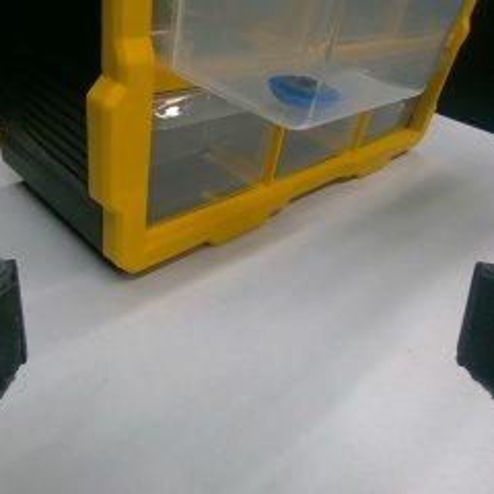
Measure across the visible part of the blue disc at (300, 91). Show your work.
Real size ≈ 2.7 cm
Endpoints: (271, 87), (338, 97)
Size in pixels = sqrt((338 - 271)^2 + (97 - 87)^2) = 68 px
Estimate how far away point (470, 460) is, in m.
0.196
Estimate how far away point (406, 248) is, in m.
0.328
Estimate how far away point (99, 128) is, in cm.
19.8
